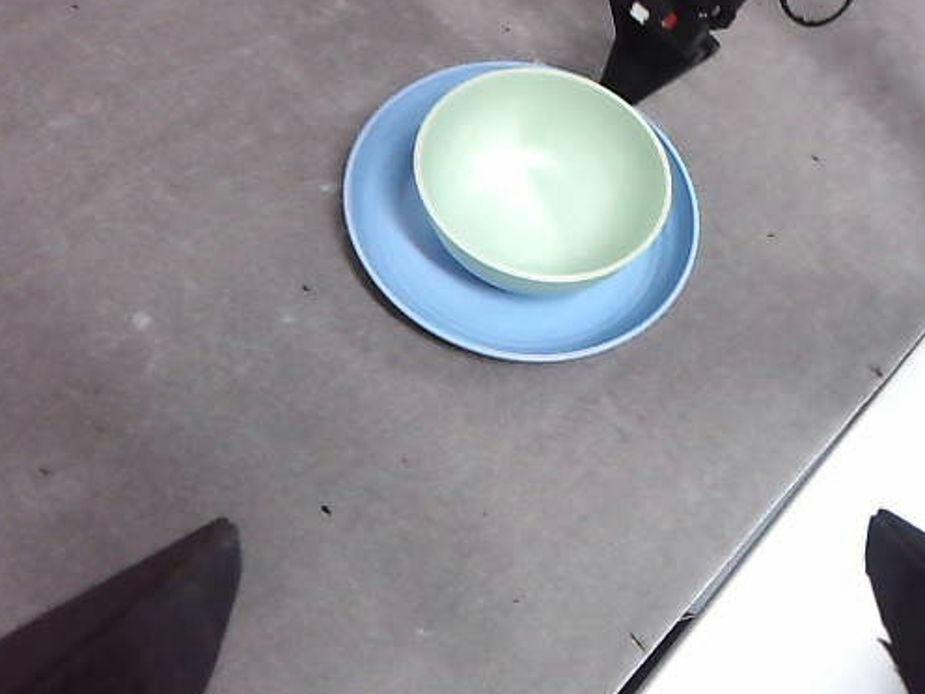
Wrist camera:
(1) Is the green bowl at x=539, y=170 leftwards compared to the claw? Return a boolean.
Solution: True
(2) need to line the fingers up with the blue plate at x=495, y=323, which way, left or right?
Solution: Left.
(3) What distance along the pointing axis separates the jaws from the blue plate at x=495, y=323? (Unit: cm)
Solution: Approximately 31.9 cm.
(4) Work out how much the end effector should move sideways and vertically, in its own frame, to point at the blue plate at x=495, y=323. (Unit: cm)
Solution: Left by 3.4 cm and down by 8.1 cm.
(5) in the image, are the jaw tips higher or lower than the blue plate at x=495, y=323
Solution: Lower.
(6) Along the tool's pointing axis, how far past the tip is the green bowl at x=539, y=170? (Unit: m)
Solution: Approximately 0.402 m.
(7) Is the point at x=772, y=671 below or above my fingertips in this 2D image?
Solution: Below.
